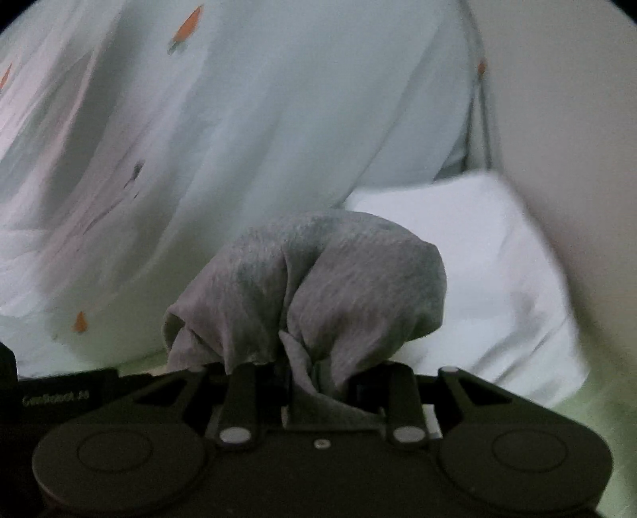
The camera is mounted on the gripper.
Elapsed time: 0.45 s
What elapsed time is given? 0.45 s
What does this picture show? A black gripper holds a bunched-up grey cloth in front of a white pillow-like item and a pale sheet with small orange marks.
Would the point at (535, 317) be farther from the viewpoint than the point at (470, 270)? nope
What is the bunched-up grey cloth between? The black gripper's jaws
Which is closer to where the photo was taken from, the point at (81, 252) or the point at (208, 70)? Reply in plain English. The point at (208, 70) sits closer.
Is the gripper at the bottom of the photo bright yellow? No, it is black.
